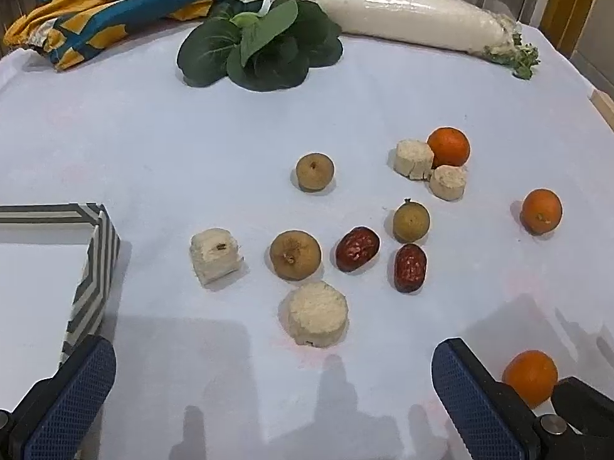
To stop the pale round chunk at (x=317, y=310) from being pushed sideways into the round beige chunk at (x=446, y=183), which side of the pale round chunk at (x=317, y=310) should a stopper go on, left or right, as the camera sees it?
right
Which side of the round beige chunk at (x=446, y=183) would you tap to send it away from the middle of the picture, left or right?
left
